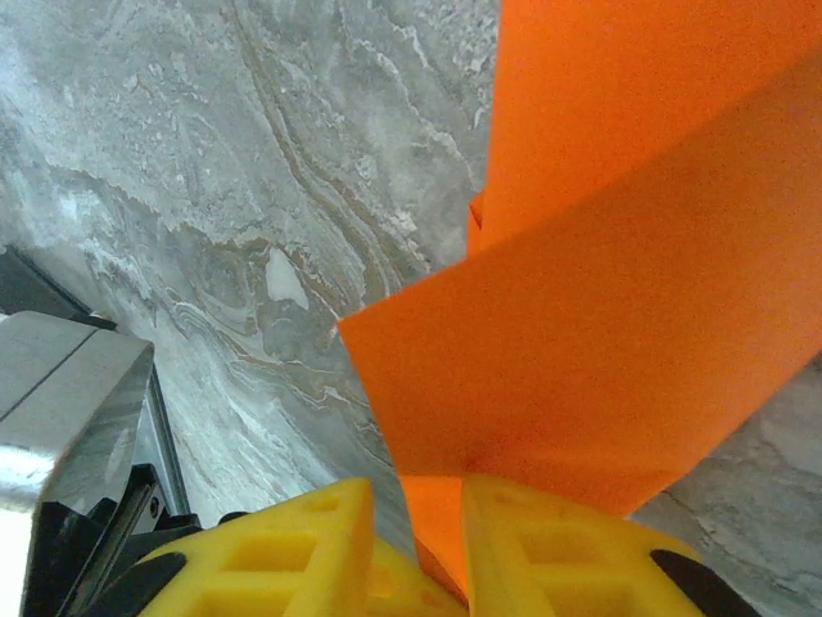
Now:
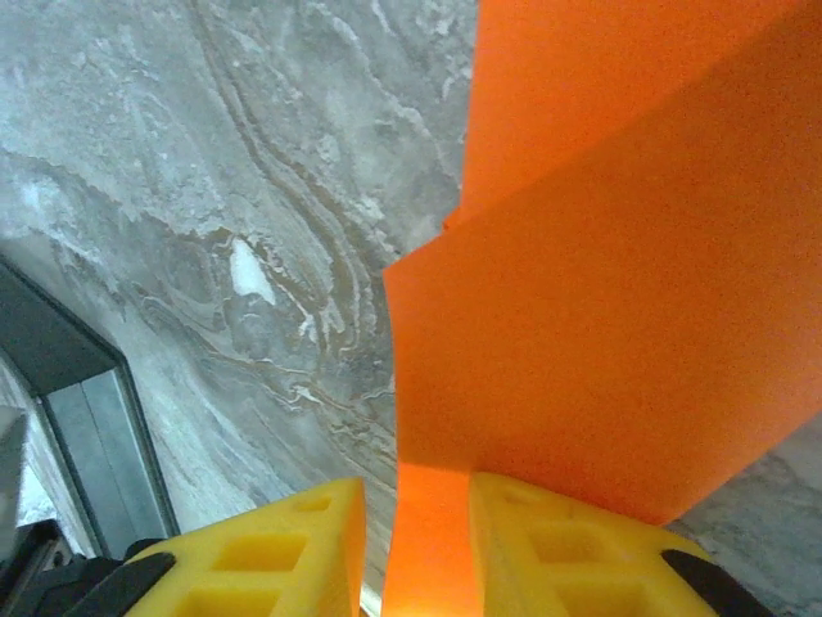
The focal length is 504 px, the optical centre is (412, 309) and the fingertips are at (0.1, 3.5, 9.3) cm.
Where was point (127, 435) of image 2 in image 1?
[151, 437]
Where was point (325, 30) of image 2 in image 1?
[369, 63]
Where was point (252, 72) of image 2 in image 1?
[298, 98]
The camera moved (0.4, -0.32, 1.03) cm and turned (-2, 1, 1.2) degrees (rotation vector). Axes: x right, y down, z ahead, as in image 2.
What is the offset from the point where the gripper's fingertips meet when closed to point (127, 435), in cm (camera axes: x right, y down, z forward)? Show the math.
Match in image 1: (151, 437)
Lens distortion: small
With the camera's turn undone = (151, 437) rotated by (2, -1, -1.2) degrees = (145, 425)
Disparity in x = 145 - 127 = 18 px
Pixels from centre = 145 - 412 = -267 px
Depth = (focal length · move right - pixels from centre · move ahead) / disparity = (504 · 0.4 - (-267) · 1.03) / 18 = (201.6 - (-275.01)) / 18 = 476.61 / 18 = 26.5 cm
Right of the camera ≈ -15.2 cm
Down from the camera ≈ 6.7 cm
From the fingertips = (right, down, depth) - fingertips = (-15.2, 6.7, 26.5) - (0.1, 3.5, 9.3) = (-15.3, 3.2, 17.2) cm
If I closed now, would that point be between the fingertips? no
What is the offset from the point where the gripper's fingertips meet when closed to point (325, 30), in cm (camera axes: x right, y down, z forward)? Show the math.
Match in image 1: (369, 63)
Lens distortion: small
With the camera's turn undone = (369, 63) rotated by (2, -1, -1.2) degrees = (354, 41)
Disparity in x = 354 - 325 = 29 px
Pixels from centre = 354 - 412 = -58 px
Depth = (focal length · move right - pixels from centre · move ahead) / disparity = (504 · 0.4 - (-58) · 1.03) / 29 = (201.6 - (-59.74)) / 29 = 261.34 / 29 = 9.0 cm
Right of the camera = (x - centre x) · depth / focal length = (325 - 412) · 9.0 / 504 = -1.6 cm
Down from the camera = (y - centre y) · depth / focal length = (30 - 309) · 9.0 / 504 = -5.0 cm
From the fingertips = (right, down, depth) - fingertips = (-1.6, -5.0, 9.0) - (0.1, 3.5, 9.3) = (-1.7, -8.5, -0.3) cm
If I closed now, would that point be between the fingertips? no
